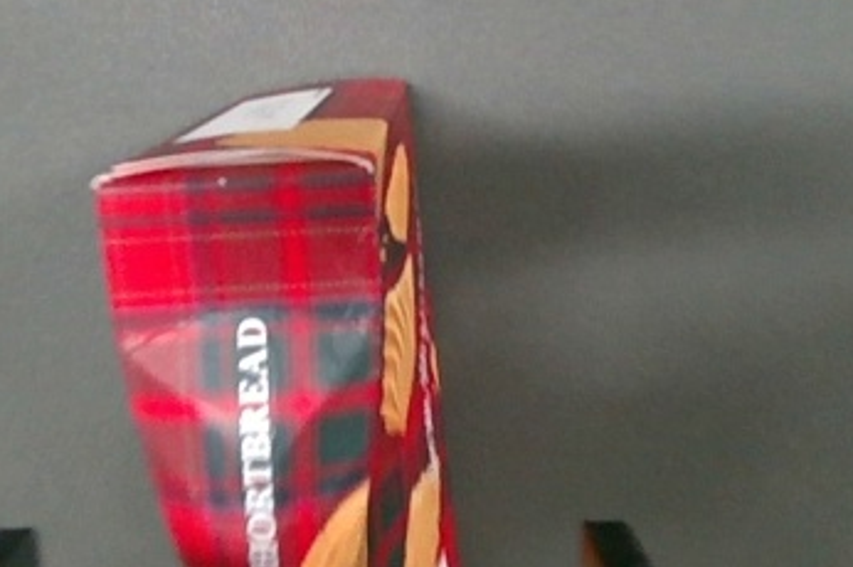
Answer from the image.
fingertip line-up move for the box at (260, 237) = Left by 0.1 in, up by 2.2 in
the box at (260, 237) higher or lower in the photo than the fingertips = Higher
